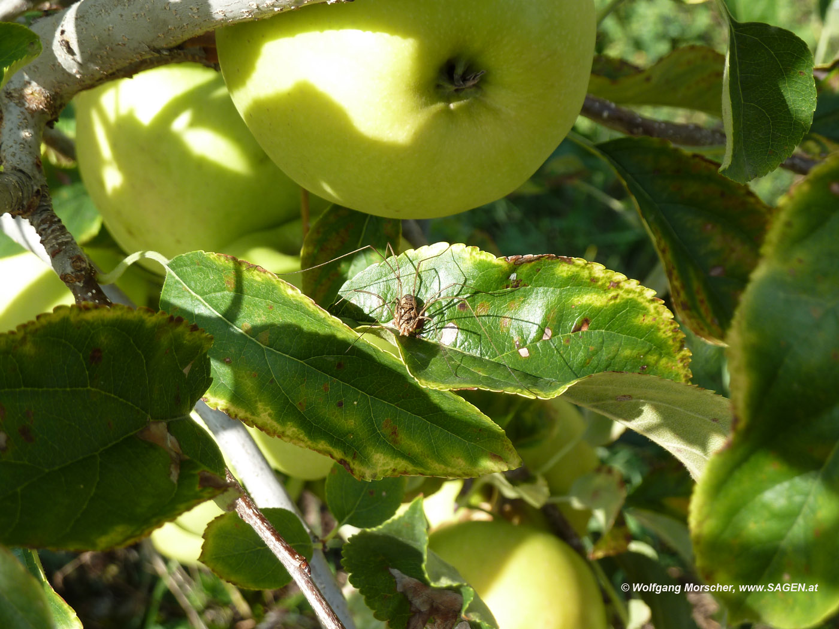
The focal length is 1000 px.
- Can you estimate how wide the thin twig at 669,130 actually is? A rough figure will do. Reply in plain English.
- A gripper closing on the thin twig at 669,130 needs an opening of about 5 millimetres.
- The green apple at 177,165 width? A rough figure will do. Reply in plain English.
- The real-world width of the green apple at 177,165 is close to 65 millimetres.
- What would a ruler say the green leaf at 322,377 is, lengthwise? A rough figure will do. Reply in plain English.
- End to end, the green leaf at 322,377 spans about 75 millimetres.
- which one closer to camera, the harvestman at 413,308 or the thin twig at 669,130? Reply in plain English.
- Of the harvestman at 413,308 and the thin twig at 669,130, the shallower in depth is the harvestman.
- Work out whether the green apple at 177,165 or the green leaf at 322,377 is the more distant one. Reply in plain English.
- From the camera's viewpoint, the farther of the green apple at 177,165 and the green leaf at 322,377 is the green apple.
